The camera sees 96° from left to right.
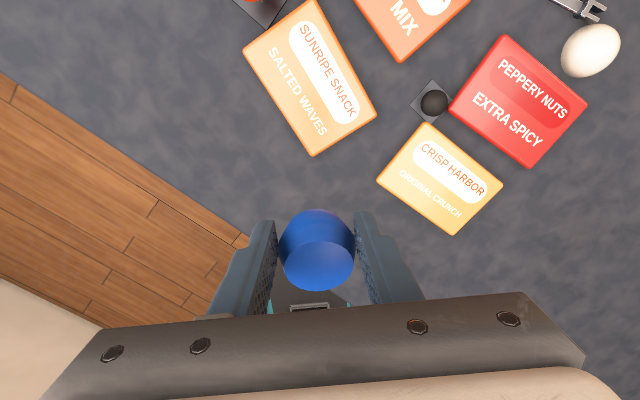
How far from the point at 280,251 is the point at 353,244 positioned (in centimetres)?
3.9

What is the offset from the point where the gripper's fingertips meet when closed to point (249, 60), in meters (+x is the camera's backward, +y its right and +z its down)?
(-0.302, -0.111, -0.243)

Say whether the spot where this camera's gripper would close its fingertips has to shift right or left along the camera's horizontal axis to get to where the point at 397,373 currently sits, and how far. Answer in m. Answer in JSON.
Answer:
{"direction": "right", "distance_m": 0.018}

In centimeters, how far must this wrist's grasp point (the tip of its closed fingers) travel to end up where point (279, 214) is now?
42.8

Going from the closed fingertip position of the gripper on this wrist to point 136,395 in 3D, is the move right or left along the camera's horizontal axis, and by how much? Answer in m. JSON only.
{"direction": "left", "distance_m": 0.034}

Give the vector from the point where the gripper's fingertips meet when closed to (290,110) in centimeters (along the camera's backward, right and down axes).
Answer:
(-33.2, -4.8, -17.1)

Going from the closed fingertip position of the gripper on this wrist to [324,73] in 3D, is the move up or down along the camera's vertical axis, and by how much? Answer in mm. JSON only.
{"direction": "up", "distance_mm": 225}

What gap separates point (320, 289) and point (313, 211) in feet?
0.140

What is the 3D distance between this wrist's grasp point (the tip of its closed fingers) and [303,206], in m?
0.416

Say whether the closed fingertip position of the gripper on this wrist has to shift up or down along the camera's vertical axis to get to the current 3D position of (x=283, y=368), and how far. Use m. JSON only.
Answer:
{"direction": "down", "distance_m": 0.017}

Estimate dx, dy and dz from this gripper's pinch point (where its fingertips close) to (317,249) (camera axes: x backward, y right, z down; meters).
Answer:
(0.022, 0.001, 0.007)

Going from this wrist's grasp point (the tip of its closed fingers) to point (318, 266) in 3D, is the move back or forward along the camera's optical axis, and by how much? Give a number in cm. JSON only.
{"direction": "back", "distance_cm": 1.8}

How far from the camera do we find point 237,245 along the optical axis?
150.2cm

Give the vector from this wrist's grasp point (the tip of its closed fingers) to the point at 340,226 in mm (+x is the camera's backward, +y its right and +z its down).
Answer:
(13, 13, -4)

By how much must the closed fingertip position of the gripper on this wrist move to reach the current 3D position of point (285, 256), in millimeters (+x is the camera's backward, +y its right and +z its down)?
(17, -15, 11)

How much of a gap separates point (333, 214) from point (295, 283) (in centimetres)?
4.3

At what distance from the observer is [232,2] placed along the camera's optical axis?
446mm

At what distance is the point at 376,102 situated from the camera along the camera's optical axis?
1.659ft

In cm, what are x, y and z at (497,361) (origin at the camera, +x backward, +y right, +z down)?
(-5.7, 3.5, 3.2)

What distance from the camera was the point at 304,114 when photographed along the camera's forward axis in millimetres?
497
